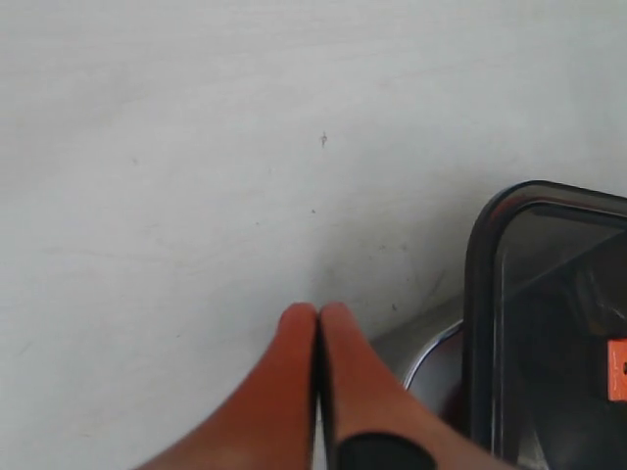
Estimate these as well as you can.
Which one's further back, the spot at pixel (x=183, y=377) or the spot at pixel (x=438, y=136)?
spot at pixel (x=438, y=136)
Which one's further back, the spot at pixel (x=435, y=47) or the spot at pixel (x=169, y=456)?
spot at pixel (x=435, y=47)
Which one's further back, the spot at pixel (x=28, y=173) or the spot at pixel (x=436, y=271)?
spot at pixel (x=436, y=271)
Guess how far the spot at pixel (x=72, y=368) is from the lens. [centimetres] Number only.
19.5
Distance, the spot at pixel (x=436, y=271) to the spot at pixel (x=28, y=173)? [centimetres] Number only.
20.6
